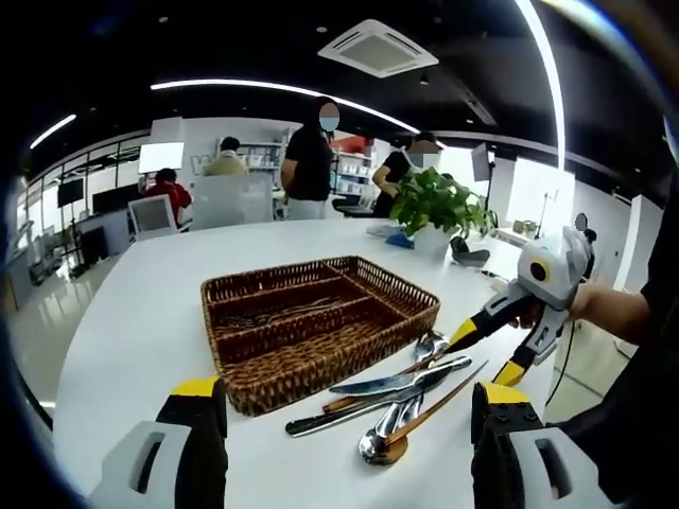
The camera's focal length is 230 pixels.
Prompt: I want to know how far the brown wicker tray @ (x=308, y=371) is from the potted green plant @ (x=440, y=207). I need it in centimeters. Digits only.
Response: 65.3

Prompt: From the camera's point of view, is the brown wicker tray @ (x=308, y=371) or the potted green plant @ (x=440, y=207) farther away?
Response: potted green plant

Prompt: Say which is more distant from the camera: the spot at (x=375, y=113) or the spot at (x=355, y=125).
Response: spot at (x=355, y=125)

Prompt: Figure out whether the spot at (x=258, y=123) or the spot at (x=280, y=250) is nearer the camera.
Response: spot at (x=280, y=250)

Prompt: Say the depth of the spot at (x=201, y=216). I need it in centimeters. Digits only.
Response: 95.0

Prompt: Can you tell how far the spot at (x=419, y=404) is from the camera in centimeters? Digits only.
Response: 22.1

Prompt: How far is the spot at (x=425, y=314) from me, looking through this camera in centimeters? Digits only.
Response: 32.8

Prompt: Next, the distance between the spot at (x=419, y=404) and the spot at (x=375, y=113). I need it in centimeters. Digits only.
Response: 482.2

